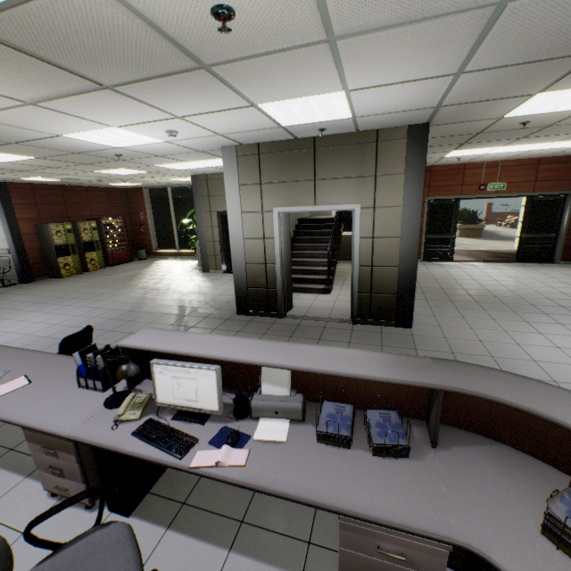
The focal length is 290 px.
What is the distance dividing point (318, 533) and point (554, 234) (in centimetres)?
1167

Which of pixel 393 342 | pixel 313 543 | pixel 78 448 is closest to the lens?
pixel 313 543

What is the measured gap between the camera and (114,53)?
2012 millimetres

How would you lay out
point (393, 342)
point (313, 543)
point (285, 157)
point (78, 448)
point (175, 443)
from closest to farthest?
point (175, 443), point (313, 543), point (78, 448), point (393, 342), point (285, 157)

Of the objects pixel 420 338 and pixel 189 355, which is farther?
pixel 420 338

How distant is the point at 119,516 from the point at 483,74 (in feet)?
15.8

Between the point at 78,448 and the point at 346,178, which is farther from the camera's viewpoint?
the point at 346,178

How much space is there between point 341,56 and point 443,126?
3119 mm

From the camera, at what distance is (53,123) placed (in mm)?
3500

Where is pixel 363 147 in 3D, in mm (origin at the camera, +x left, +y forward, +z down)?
(-1250, 4570, -2207)

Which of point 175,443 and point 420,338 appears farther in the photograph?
point 420,338

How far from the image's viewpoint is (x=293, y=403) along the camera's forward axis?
191 cm

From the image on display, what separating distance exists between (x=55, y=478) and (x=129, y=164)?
6603mm

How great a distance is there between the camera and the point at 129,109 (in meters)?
3.13

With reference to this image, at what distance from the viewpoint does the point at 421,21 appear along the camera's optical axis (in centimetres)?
183

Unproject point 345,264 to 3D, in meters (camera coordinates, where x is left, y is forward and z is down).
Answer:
(-2.24, 10.60, -0.78)

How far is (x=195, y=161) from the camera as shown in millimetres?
6801

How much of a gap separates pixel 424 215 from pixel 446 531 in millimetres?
10360

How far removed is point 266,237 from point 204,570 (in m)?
4.57

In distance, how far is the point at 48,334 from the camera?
18.1ft

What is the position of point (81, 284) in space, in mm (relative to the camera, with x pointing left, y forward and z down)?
(6678, 9352, -44)

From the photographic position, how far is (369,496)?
4.73 ft

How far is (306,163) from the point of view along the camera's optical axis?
4.89m
